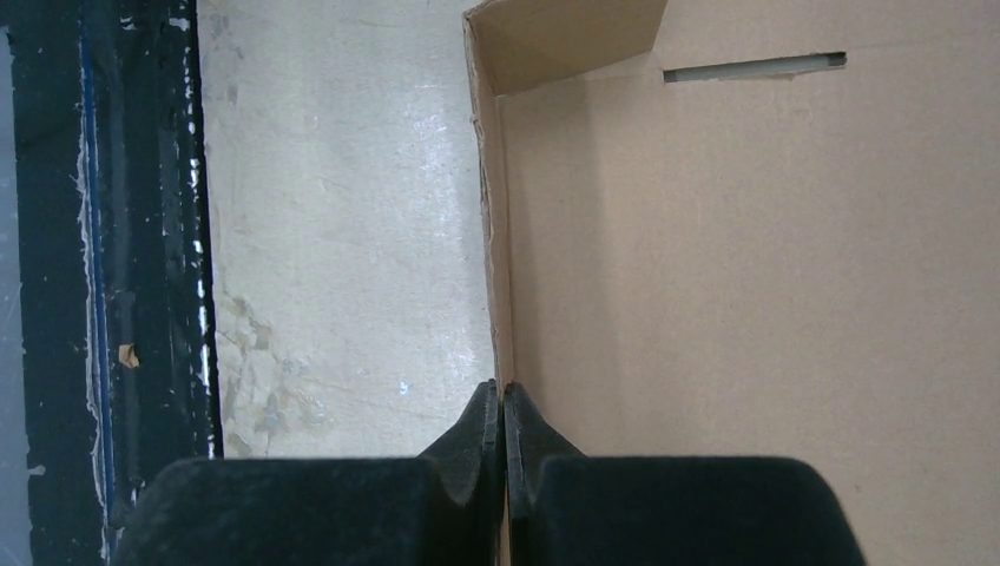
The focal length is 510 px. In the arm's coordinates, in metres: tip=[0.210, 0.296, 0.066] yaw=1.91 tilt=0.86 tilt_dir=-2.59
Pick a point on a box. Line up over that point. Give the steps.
Box: pixel (744, 223)
Going straight down, the gripper lands at: (532, 362)
Gap right in the picture ≈ 0.075 m
Gap up in the picture ≈ 0.050 m
Picture right, in the arm's axes = (cos(yaw), sin(yaw)) = (cos(1.91), sin(1.91)) = (-0.333, 0.943)
Picture up, in the arm's axes = (-sin(yaw), cos(yaw)) = (-0.943, -0.333)
Move = gap right × picture right + gap up × picture up = 0.075 × (-0.333, 0.943) + 0.050 × (-0.943, -0.333) = (-0.072, 0.054) m
Target = tip + move = (0.210, 0.296) + (-0.072, 0.054) = (0.138, 0.350) m
Length of the move = √((-0.072)² + 0.054²) = 0.090 m
Lined up to begin with (within 0.02 m)? 0.090 ≥ 0.02, so no
